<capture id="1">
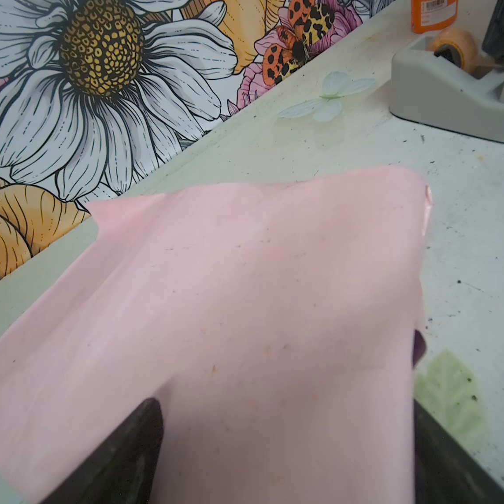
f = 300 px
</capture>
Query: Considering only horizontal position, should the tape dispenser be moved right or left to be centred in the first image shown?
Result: left
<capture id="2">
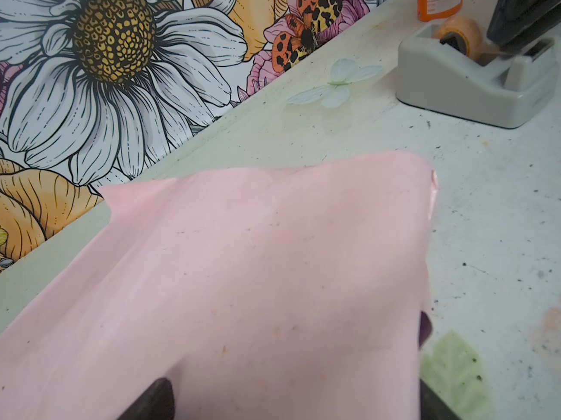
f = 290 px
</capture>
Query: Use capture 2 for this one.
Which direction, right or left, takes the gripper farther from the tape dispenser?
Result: left
